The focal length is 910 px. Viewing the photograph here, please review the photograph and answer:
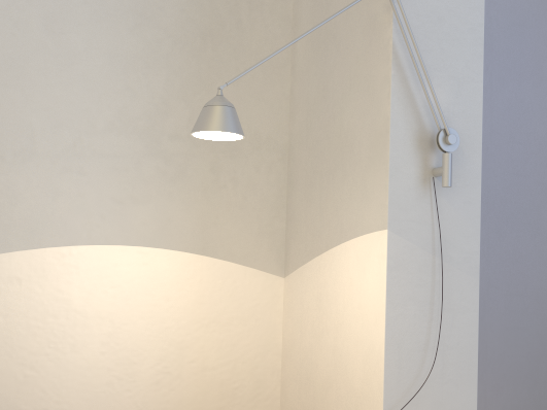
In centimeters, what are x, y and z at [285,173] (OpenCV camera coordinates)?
(5, -12, 353)

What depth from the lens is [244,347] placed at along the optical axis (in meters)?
3.40

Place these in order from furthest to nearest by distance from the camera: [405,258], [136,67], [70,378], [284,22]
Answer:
[284,22]
[136,67]
[70,378]
[405,258]

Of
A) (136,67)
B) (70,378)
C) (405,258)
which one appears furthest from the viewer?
(136,67)

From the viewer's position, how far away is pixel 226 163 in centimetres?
343

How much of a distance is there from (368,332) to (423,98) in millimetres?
763

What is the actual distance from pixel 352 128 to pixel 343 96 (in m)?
0.14

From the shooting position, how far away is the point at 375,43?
3022 millimetres

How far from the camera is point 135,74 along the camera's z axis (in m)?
3.30

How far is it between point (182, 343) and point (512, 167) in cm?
290

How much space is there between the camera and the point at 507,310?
17.8 ft

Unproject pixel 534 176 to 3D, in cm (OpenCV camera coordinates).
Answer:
(154, -16, 557)

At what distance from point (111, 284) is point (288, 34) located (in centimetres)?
120

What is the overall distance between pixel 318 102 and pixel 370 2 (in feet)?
1.42

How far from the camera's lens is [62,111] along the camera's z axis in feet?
10.4

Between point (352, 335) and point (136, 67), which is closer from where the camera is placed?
point (352, 335)

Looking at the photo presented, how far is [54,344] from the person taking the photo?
3.09 meters

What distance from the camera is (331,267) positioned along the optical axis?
3.17m

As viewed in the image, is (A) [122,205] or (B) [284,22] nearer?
(A) [122,205]

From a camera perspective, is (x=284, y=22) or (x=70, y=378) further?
(x=284, y=22)

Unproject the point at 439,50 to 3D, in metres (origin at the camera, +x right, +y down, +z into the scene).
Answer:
(0.53, -0.49, 3.01)

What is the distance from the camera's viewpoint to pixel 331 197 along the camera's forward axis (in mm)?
3209

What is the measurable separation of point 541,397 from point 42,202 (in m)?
3.53
